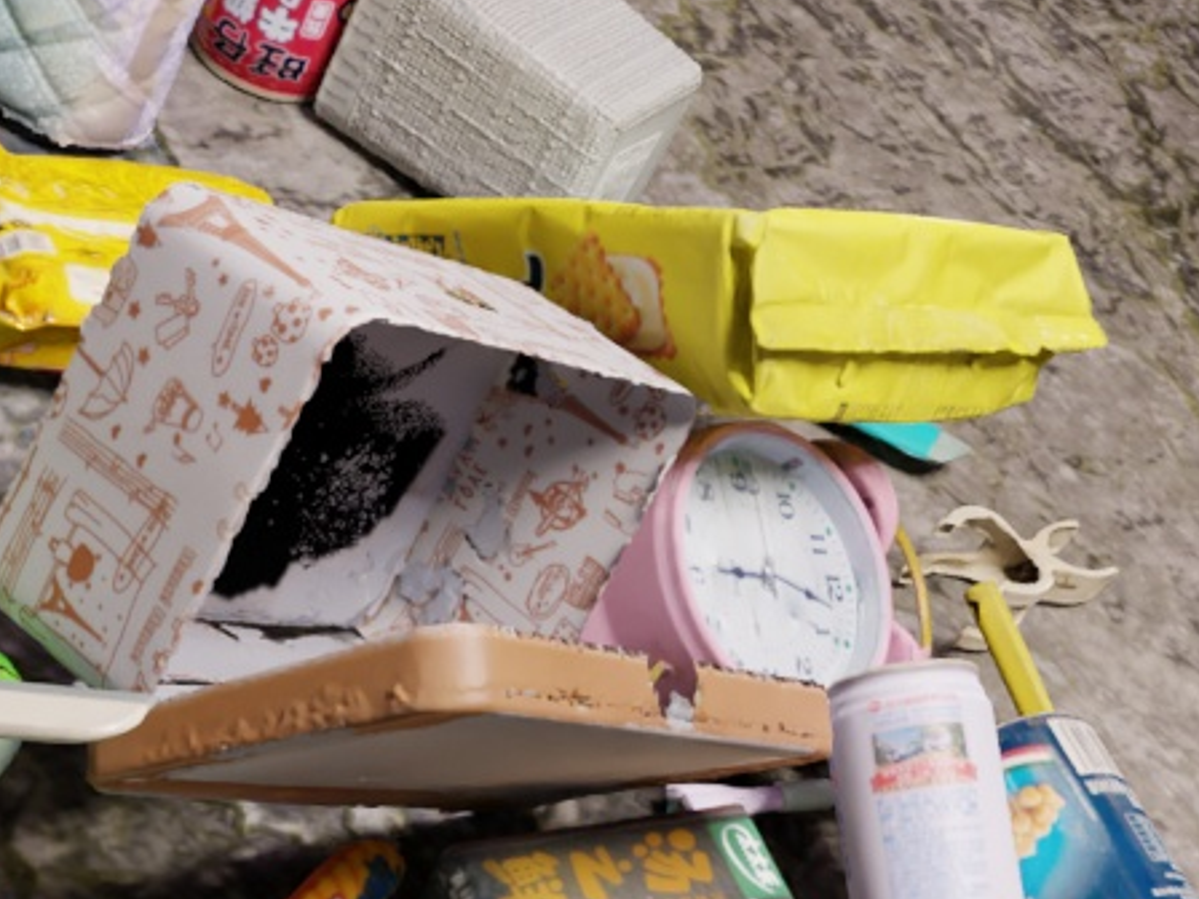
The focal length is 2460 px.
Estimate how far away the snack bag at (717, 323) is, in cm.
83.8
